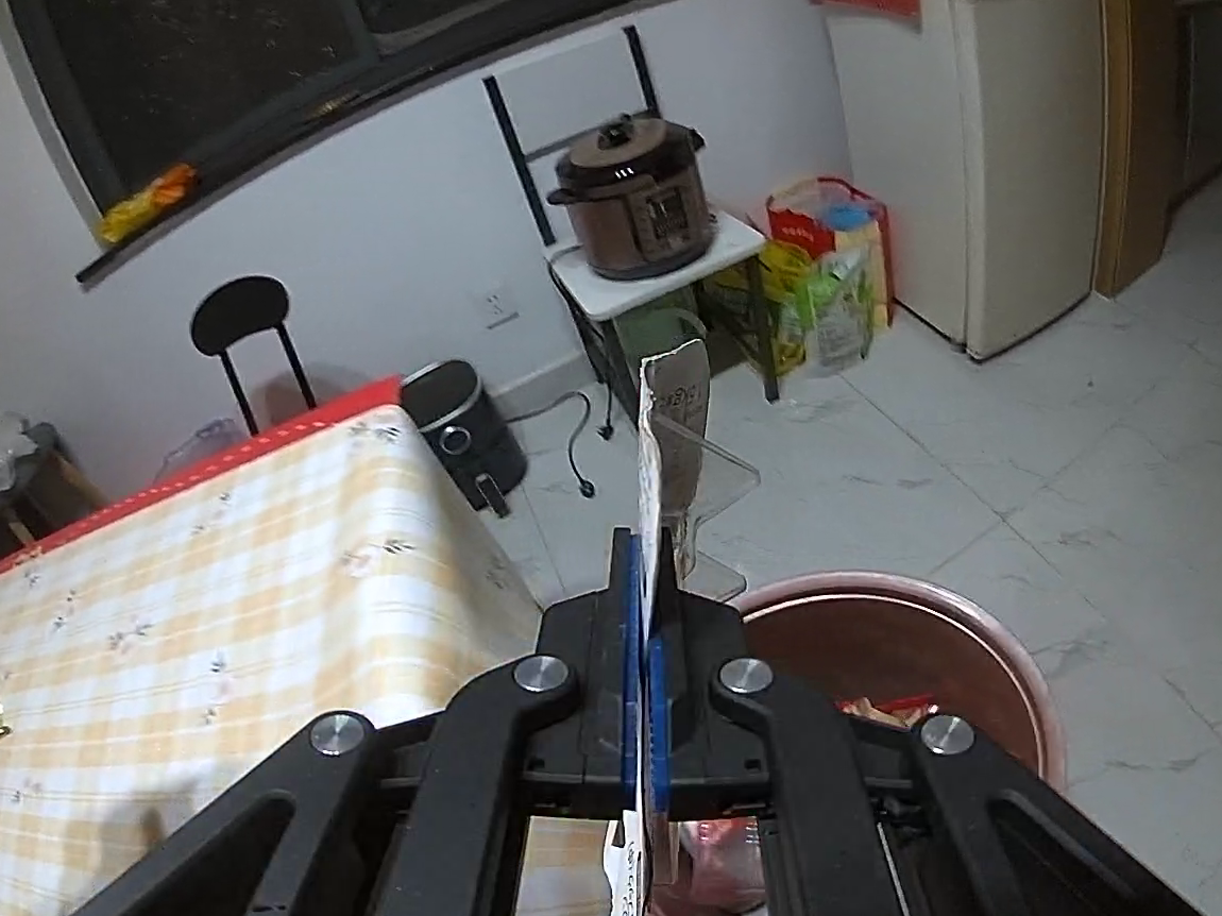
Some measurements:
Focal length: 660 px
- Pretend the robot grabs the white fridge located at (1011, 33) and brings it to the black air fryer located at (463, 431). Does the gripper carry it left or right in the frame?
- left
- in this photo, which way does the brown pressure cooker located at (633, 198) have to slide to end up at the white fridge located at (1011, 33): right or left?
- right
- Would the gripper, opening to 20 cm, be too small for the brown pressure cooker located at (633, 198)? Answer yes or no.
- yes
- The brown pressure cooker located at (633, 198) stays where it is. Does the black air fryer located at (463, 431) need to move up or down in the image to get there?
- up
